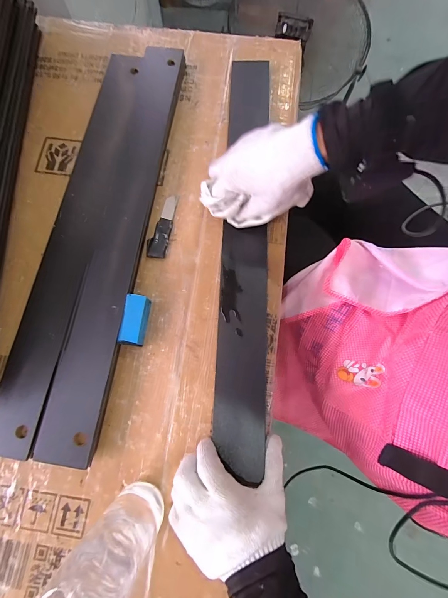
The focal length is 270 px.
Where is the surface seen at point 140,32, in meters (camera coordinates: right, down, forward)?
(-0.143, -0.456, 0.465)

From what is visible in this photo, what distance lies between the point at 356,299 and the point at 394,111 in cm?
23.4

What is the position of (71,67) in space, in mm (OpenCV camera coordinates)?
(-248, -377, 443)

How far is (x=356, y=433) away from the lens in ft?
1.229

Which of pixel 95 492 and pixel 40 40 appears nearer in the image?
pixel 95 492

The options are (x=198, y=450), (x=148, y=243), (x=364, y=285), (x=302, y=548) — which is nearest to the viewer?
(x=198, y=450)

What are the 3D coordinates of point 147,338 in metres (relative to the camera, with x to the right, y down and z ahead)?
(-0.099, 0.050, 0.350)

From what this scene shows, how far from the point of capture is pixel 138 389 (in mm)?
335

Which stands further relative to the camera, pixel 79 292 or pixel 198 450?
pixel 79 292

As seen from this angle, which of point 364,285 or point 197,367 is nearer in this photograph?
point 197,367

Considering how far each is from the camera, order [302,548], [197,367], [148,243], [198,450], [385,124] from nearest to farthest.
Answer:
[385,124], [198,450], [197,367], [148,243], [302,548]

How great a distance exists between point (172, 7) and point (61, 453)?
2200 millimetres

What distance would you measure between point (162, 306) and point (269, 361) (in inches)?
6.11

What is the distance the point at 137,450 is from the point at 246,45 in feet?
2.109

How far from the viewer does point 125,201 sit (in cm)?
39.0

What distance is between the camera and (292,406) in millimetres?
510

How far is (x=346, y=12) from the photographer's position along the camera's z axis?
1.032 meters

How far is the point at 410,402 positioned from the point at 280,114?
0.449 metres

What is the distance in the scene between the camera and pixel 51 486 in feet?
1.018

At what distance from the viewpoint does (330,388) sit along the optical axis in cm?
39.4

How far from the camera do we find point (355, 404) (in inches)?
14.92

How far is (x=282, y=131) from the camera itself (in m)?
0.287

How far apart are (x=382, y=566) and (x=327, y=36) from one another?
1916 millimetres
